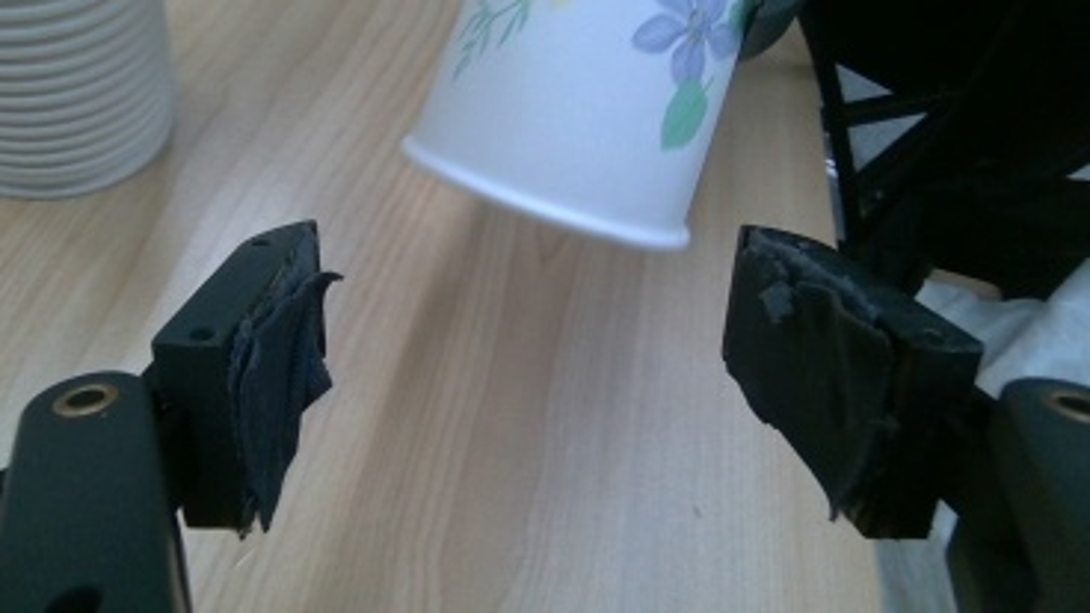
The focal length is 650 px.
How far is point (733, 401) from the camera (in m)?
0.221
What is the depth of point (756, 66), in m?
0.343
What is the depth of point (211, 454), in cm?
6.6
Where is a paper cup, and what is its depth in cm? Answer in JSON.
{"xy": [590, 51], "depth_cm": 11.3}
